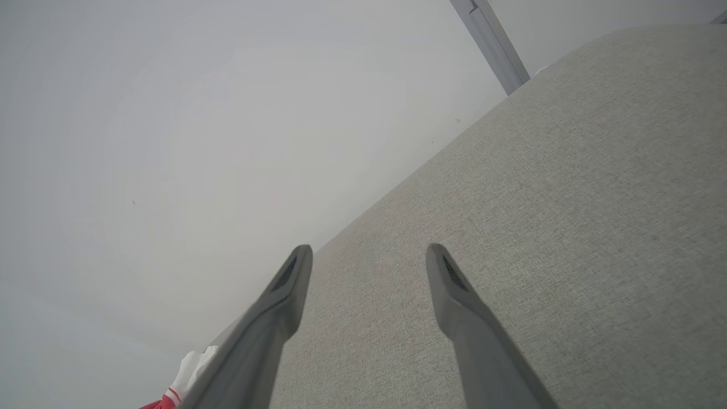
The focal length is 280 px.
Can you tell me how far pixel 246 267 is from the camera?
2.465 feet

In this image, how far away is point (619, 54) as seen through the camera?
12.03 inches

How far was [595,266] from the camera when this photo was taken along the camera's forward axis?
17.8 cm

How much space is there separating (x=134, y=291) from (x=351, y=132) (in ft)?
2.53

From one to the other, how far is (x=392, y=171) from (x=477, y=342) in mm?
574

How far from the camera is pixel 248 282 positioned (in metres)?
0.77

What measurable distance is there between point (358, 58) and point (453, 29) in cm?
18.2

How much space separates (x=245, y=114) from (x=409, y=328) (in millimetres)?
519

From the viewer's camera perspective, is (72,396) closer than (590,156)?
No

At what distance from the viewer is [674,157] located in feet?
0.61

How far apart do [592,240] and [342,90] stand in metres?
0.48

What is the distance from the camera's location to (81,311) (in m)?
0.82

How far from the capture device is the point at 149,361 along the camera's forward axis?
95.1 cm

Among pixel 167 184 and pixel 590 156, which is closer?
pixel 590 156

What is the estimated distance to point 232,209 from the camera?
0.67 meters

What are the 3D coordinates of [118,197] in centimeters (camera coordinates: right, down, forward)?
(-57.9, -1.5, 65.4)

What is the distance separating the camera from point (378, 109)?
0.57 m

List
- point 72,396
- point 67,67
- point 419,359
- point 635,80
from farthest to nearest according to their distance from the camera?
point 72,396 > point 67,67 > point 635,80 > point 419,359

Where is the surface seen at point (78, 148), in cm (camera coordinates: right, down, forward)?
(-63.0, -12.4, 59.9)

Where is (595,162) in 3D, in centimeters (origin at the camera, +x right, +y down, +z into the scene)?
(19.1, -3.4, 22.6)

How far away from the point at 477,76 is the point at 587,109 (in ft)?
1.03

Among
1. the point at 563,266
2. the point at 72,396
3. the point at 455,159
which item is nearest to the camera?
the point at 563,266

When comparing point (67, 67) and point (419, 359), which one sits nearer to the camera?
point (419, 359)
